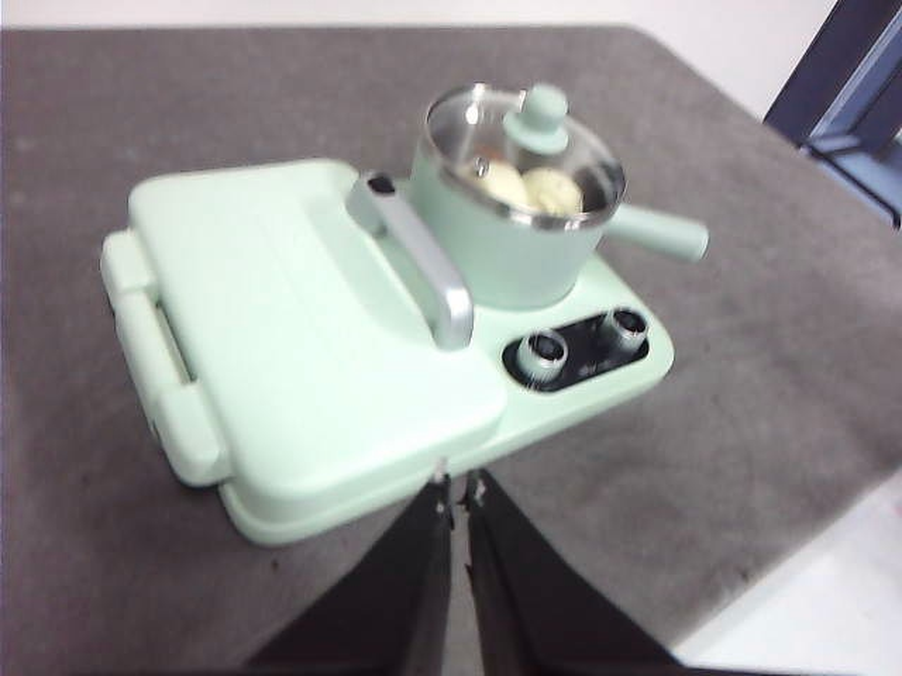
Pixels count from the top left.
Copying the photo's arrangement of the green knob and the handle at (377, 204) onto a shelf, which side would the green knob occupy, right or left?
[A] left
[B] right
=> [B]
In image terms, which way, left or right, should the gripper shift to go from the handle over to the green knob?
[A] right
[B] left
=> [A]
